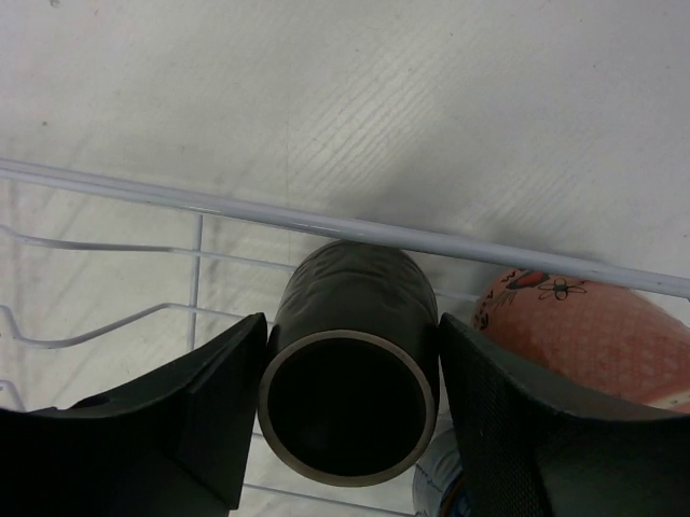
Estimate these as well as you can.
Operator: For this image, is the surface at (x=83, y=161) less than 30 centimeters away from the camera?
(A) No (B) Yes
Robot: (B)
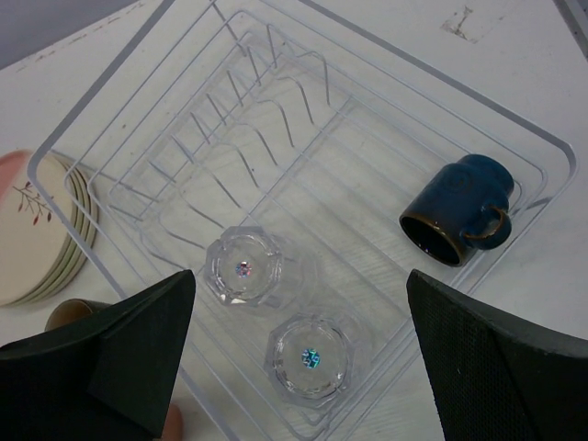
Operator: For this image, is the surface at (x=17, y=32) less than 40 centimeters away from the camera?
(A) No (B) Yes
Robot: (A)
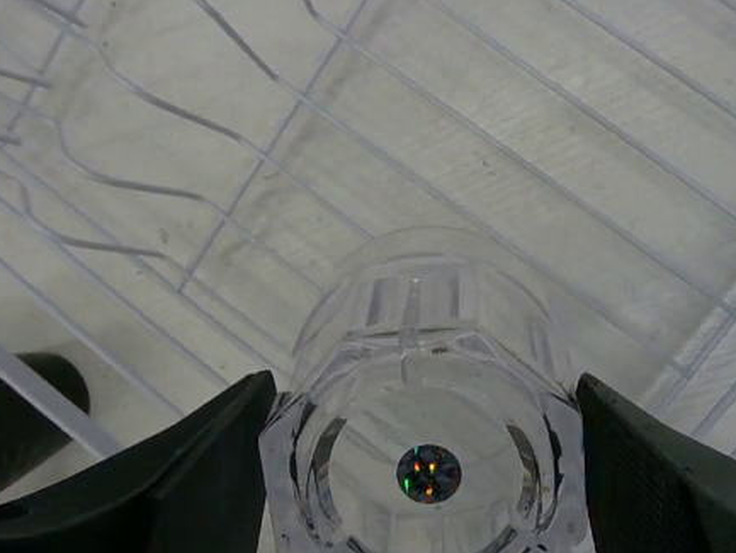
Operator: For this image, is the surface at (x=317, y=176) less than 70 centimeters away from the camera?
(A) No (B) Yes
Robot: (B)
